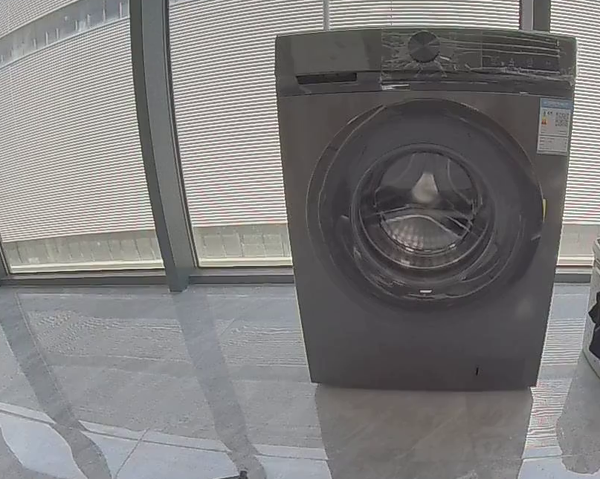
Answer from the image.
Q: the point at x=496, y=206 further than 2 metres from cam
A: No.
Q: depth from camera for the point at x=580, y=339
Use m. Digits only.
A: 0.973
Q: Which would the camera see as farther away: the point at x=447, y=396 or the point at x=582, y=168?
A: point at x=582, y=168
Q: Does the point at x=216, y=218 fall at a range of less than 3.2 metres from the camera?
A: Yes.
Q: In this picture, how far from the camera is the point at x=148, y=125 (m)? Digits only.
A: 1.581
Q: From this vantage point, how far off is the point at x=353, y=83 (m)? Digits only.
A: 0.725
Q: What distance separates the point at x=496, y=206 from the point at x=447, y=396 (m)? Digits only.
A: 0.495
